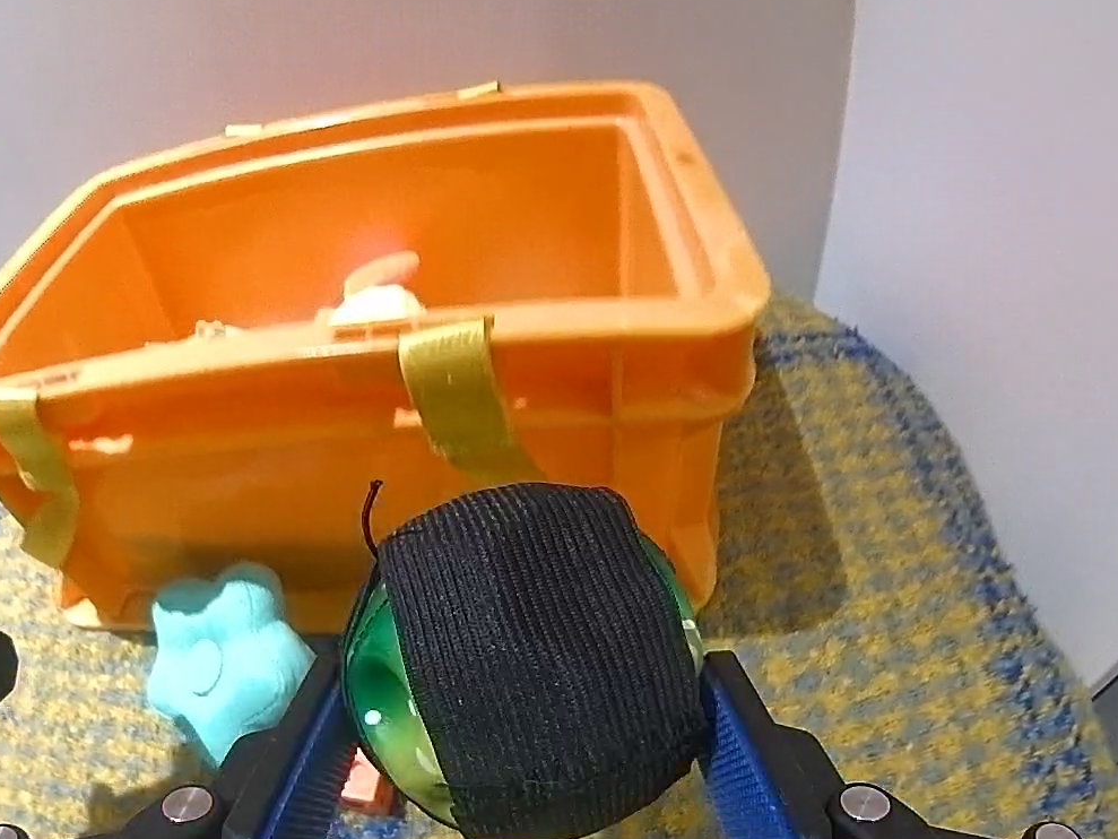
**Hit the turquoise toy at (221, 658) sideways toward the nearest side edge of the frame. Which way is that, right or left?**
left

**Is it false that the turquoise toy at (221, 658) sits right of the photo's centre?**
yes

